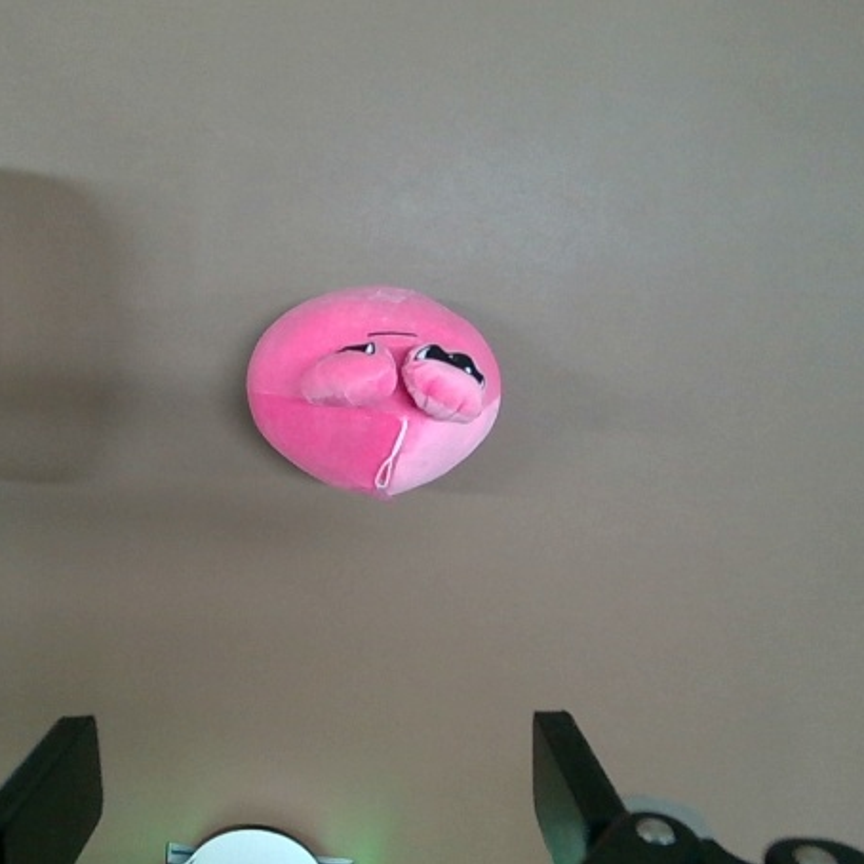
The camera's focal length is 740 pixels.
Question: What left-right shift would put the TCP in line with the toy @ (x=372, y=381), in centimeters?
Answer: 1.7 to the right

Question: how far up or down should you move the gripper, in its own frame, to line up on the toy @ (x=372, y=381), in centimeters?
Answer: 7.4 up

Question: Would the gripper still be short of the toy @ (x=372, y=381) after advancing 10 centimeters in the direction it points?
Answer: Yes

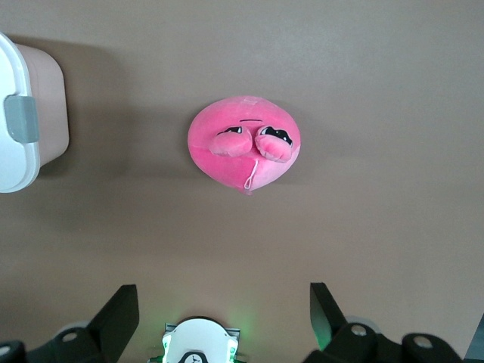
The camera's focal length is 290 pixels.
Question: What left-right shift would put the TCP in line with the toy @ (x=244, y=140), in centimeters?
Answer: 1.4 to the right

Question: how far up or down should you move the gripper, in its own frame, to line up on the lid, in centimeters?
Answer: 11.5 up

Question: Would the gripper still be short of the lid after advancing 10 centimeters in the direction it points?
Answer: Yes

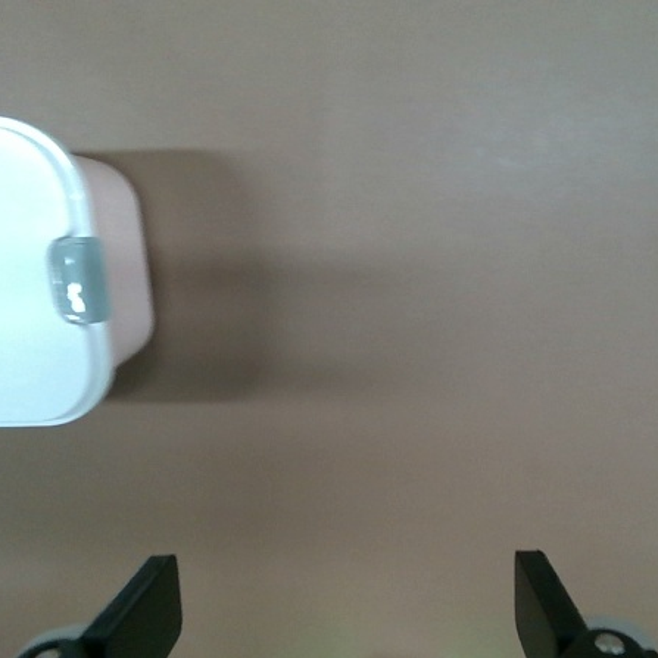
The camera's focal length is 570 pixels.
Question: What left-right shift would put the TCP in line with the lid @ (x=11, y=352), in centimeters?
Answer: 28.4 to the left

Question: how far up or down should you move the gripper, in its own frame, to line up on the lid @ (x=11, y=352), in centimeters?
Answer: 2.9 up

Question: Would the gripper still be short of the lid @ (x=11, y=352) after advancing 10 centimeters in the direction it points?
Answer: Yes

